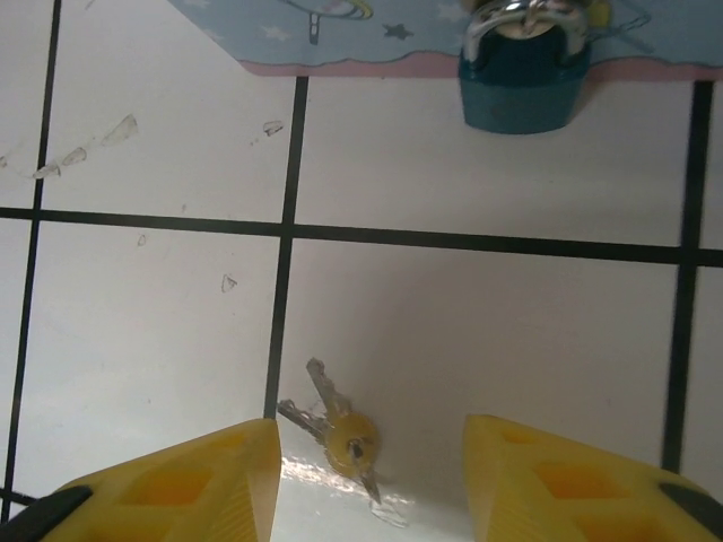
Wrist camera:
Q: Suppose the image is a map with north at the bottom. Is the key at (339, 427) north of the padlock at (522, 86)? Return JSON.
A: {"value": "yes"}
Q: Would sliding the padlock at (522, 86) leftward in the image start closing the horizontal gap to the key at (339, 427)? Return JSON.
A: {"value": "yes"}
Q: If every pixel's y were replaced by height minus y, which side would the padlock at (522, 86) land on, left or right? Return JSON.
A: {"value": "right"}
